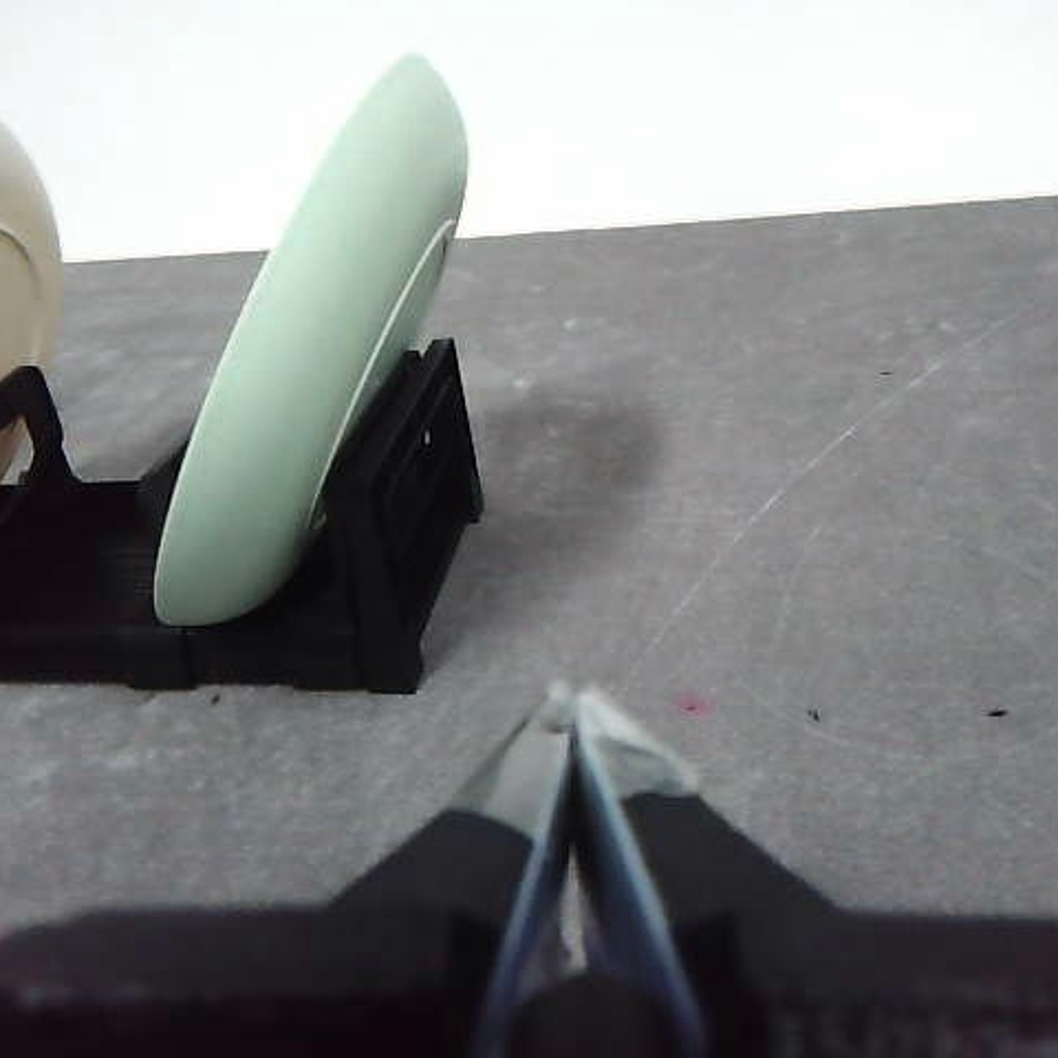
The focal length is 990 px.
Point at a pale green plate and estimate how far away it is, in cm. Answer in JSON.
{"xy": [340, 298], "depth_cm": 24.9}
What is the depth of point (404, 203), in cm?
26.4
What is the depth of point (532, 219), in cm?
75.9
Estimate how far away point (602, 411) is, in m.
0.491
